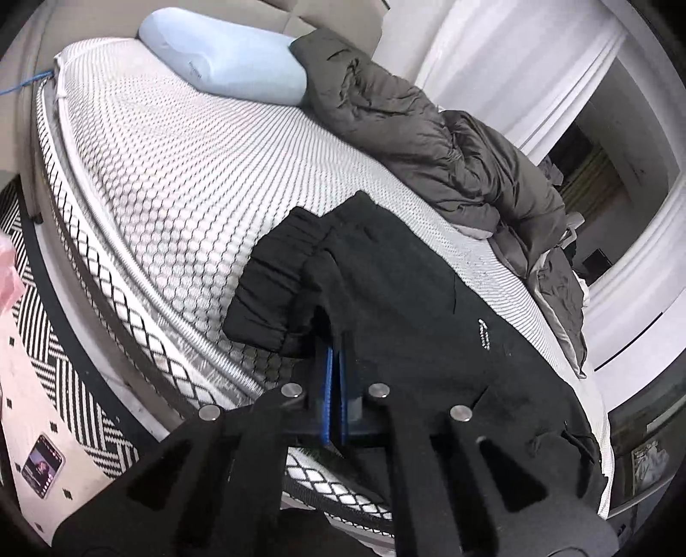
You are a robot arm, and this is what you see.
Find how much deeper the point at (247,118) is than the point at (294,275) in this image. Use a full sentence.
Relative to the point at (294,275), the point at (247,118) is further back by 22.5 cm.
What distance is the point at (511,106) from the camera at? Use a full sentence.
The range from the camera to the point at (511,106) is 138.1 cm.
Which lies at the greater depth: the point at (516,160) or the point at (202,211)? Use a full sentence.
Between the point at (516,160) and the point at (202,211), the one lying at greater depth is the point at (516,160).
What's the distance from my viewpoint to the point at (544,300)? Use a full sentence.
Judging by eye, the point at (544,300) is 67.6 cm from the camera.
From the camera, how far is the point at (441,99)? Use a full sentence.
Relative to the camera, the point at (441,99) sits at a depth of 156.4 cm.
